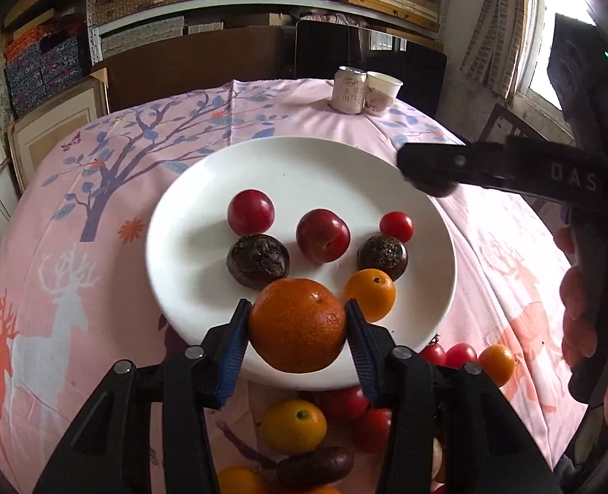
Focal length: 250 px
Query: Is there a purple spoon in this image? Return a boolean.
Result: False
